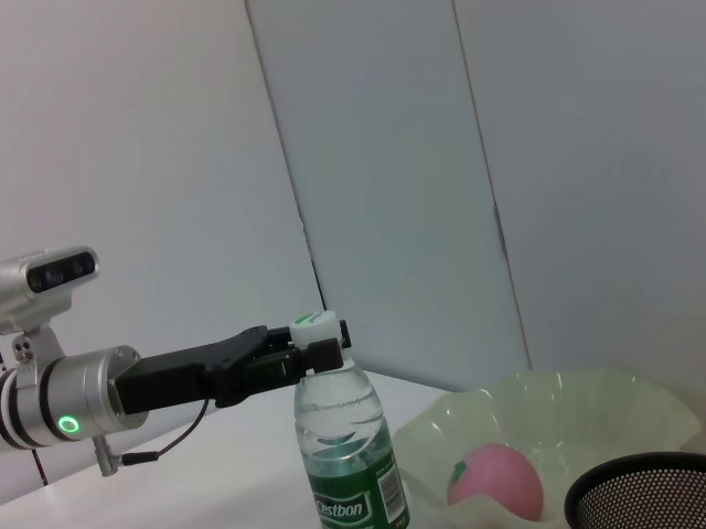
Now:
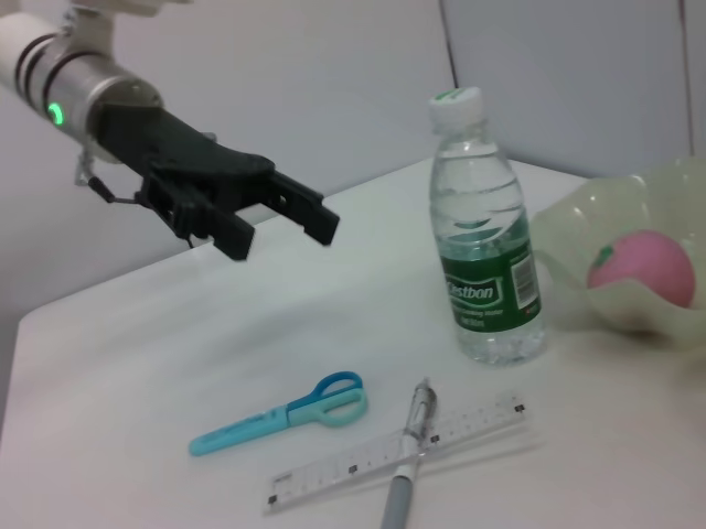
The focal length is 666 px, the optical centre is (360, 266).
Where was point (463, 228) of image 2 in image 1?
[327, 444]
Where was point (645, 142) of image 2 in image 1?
[491, 359]
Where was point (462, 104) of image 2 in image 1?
[319, 326]
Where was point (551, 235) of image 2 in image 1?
[412, 448]
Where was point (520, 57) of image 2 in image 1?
[379, 281]
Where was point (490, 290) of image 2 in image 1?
[359, 506]
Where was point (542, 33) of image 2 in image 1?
[396, 262]
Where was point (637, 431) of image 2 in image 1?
out of view
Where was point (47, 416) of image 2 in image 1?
out of view
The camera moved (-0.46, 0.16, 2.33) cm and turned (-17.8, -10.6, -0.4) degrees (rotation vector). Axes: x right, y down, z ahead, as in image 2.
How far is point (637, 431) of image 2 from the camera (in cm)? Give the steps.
In image 1: out of view, so can't triangulate
Depth by eye ≈ 36.5 cm
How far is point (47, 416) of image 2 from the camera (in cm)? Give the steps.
In image 1: out of view, so can't triangulate
Depth by eye ≈ 54.3 cm
